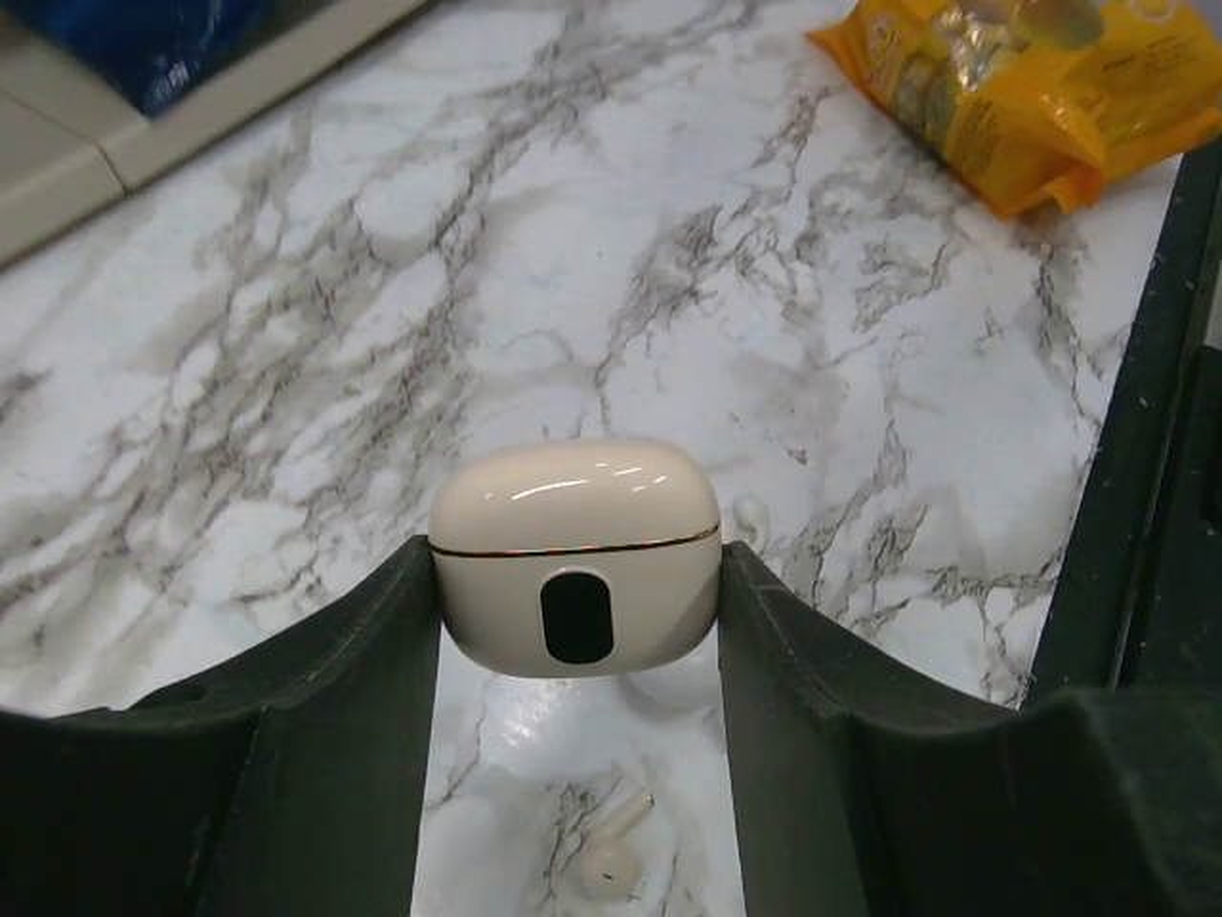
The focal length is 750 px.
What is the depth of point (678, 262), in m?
0.360
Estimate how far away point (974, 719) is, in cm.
6.5
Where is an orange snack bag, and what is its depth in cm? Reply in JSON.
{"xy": [1045, 100], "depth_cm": 35.8}
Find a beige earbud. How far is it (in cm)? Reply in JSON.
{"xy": [608, 868], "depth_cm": 21.9}
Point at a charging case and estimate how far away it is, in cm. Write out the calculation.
Position in the image: (575, 545)
Edges: (435, 566), (721, 549)
Size in the image = √((721 − 435)² + (566 − 549)²) = 287 px
True size ≈ 5.1 cm
Distance from the camera = focal length × true size / size in the image = 750 × 5.1 / 287 = 13.3 cm
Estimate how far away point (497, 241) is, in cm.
35.6
